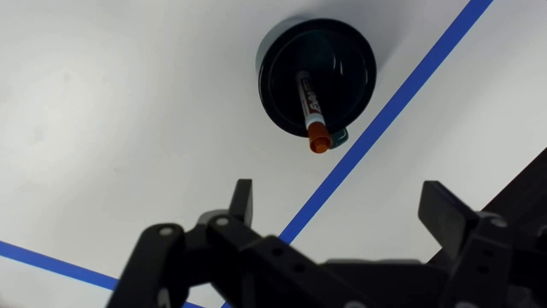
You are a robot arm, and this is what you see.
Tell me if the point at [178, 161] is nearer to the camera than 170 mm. no
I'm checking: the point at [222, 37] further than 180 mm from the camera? yes
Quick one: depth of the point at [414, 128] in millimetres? About 413 mm.
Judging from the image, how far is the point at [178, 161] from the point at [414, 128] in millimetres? Just about 305 mm.
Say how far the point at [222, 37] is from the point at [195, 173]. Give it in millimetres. Approximately 166 mm.
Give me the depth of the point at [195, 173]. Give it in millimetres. Estimated at 393 mm.
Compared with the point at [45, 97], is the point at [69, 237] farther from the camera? yes
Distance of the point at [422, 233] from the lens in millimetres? Roughly 503 mm from the viewpoint.
